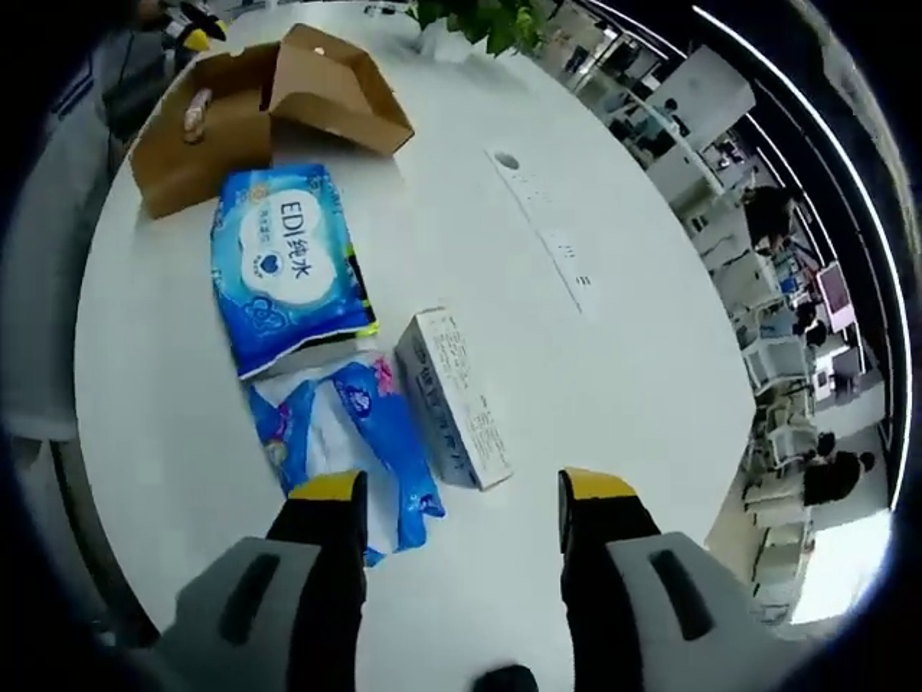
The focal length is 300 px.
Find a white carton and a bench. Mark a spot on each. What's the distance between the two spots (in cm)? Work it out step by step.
White carton: at (453, 398), depth: about 17.8 cm
Bench: at (634, 332), depth: about 36.5 cm
Difference across the image: about 24.2 cm
Depth difference = 36.5 - 17.8 = 18.7 cm
Distance = sqrt(difference across the image^2 + depth difference^2) = sqrt(24.2^2 + 18.7^2) = 30.6 cm
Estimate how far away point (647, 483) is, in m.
0.291
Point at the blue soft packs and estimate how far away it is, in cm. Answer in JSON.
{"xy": [288, 268], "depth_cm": 19.0}
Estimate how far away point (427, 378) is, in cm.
19.3
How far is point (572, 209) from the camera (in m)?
0.408
